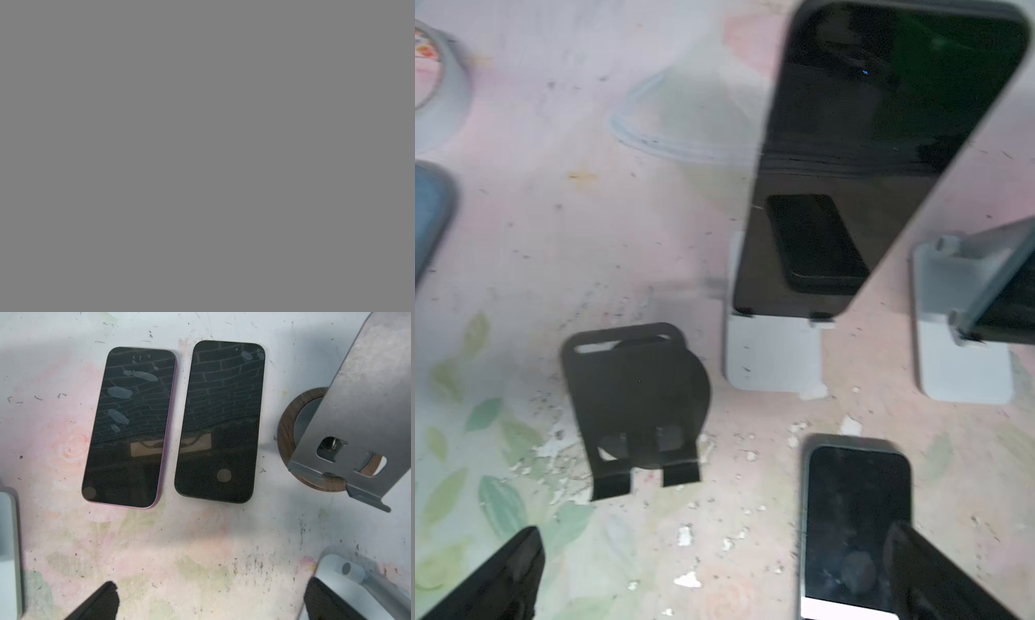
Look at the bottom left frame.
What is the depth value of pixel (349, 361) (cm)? 11.2 cm
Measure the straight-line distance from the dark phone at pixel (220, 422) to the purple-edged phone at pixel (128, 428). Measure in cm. 8.7 cm
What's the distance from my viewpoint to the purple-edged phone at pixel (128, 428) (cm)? 18.6 cm
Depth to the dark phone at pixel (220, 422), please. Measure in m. 0.184 m
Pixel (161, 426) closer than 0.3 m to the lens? yes
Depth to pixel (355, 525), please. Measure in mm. 165 mm
